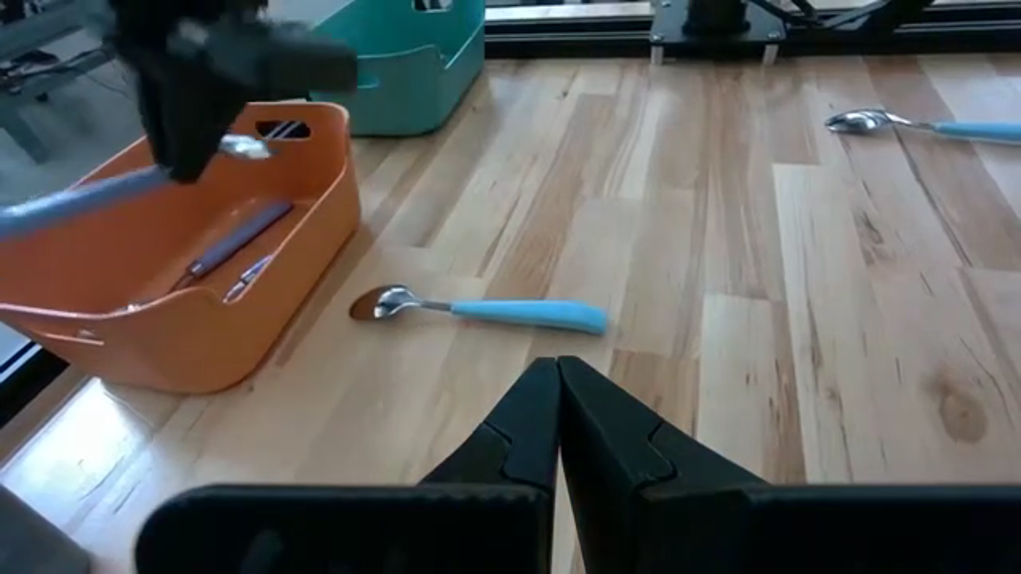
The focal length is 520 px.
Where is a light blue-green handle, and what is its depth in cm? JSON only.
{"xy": [571, 316], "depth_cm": 27.8}
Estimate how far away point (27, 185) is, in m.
2.43
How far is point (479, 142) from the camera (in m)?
0.45
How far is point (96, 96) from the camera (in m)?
3.16
